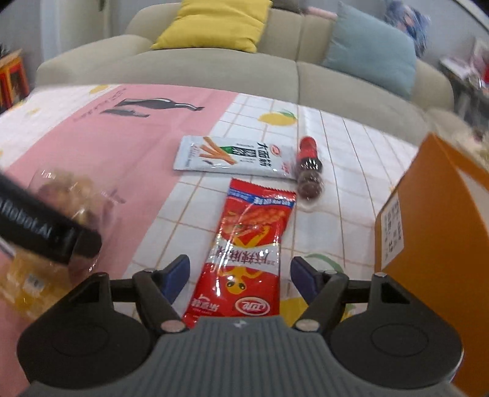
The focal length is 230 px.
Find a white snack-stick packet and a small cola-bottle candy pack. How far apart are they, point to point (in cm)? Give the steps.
White snack-stick packet: at (229, 157), depth: about 24.4 cm
Small cola-bottle candy pack: at (309, 169), depth: about 22.8 cm
Offset across the image: about 8.4 cm
Depth offset = 24.4 - 22.8 = 1.6 cm
Straight-line distance = sqrt(offset across the image^2 + depth offset^2) = sqrt(8.4^2 + 1.6^2) = 8.6 cm
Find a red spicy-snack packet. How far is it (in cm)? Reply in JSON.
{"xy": [247, 247], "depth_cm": 16.7}
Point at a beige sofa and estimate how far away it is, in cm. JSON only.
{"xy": [213, 67], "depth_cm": 54.3}
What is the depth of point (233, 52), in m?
0.685
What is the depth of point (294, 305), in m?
0.147
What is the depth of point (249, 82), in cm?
49.3
